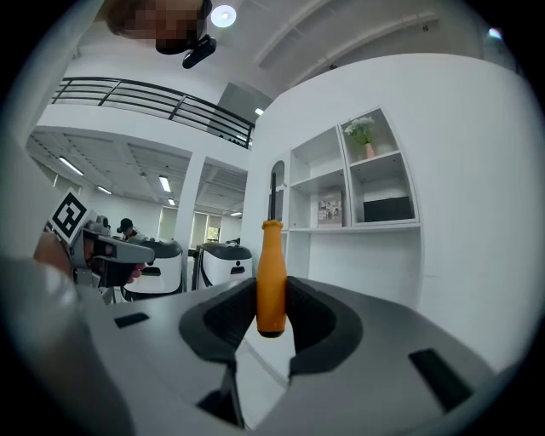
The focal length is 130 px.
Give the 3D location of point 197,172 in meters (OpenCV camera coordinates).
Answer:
(-1.081, -0.625, 1.671)

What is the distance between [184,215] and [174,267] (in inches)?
34.19

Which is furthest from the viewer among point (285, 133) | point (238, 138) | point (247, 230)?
point (238, 138)

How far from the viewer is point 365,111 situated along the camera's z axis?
0.49 metres

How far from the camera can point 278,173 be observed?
101.3 centimetres

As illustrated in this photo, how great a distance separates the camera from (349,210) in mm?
547

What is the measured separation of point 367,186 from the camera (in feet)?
2.21

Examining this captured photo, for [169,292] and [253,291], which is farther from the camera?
[169,292]

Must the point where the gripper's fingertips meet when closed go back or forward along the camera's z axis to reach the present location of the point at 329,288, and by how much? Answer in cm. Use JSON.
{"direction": "back", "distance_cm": 2.9}

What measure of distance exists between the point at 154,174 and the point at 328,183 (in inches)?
156.01

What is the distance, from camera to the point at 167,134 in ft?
4.53

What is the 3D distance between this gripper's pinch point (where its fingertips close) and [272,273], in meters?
0.009

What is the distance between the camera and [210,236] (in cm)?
597.4

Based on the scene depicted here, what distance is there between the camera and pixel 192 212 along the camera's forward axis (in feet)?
5.27

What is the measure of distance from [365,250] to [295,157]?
83.4 cm

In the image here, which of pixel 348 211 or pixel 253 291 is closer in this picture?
pixel 253 291

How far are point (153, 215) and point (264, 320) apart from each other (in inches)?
270.43

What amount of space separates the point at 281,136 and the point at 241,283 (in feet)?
5.88

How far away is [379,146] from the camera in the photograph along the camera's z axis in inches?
23.24

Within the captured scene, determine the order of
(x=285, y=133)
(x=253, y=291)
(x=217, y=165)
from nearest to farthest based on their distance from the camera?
(x=253, y=291)
(x=285, y=133)
(x=217, y=165)

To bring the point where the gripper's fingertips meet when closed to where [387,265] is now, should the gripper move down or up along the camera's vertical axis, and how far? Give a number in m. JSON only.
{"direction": "down", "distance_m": 0.217}

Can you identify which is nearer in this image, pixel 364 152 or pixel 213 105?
pixel 364 152

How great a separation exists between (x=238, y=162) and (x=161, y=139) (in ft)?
4.12

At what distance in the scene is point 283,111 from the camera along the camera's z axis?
1.62 m

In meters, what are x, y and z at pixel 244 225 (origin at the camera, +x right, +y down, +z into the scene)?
(-0.397, 0.150, 1.894)

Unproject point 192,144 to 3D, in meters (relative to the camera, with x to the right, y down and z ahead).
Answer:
(-1.195, -1.071, 1.613)

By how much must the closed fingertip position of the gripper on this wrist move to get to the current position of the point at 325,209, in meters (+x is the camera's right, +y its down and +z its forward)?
(0.368, -0.094, 0.706)
